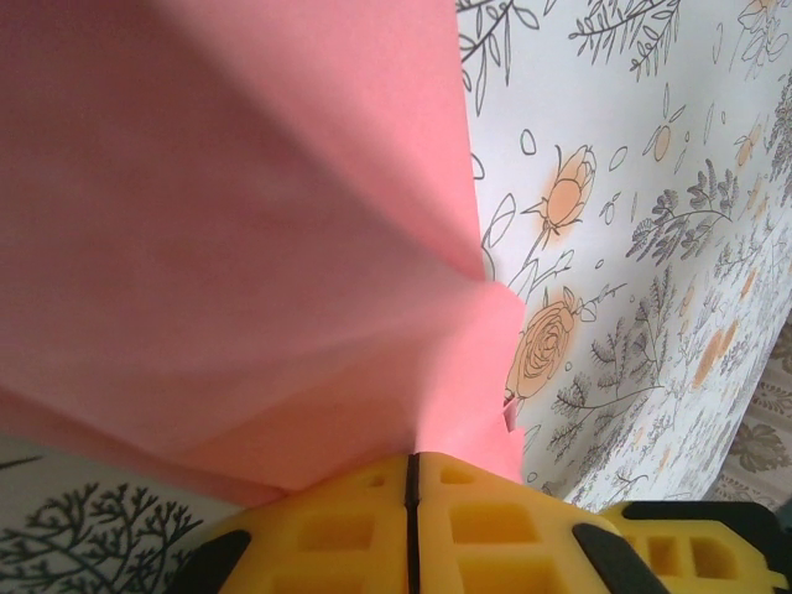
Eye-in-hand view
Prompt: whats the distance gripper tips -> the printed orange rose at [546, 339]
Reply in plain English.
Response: Distance is 5.0 cm.

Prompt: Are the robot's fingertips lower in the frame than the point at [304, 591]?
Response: No.

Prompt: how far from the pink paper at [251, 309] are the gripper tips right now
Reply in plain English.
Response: The gap is 5.3 cm.

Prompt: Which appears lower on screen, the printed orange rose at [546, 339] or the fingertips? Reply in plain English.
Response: In the image, the fingertips appear lower than the printed orange rose at [546, 339].

